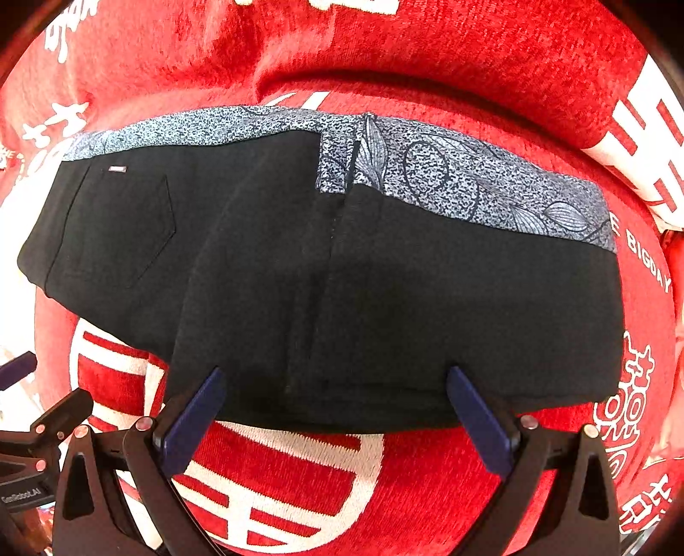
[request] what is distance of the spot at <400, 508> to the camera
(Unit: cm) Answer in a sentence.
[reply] The distance from the camera to the spot at <400, 508> is 13.8 cm.
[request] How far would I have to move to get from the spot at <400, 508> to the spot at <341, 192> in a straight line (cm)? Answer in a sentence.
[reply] The real-world distance between the spot at <400, 508> and the spot at <341, 192> is approximately 22.5 cm.
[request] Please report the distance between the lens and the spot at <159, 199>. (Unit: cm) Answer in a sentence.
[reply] Measured from the camera, the spot at <159, 199> is 16.4 cm away.
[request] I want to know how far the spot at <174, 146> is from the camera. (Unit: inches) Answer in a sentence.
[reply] Seen from the camera, the spot at <174, 146> lies at a depth of 6.8 in.
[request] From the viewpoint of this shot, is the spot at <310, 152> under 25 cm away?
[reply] yes
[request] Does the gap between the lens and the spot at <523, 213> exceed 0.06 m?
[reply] yes
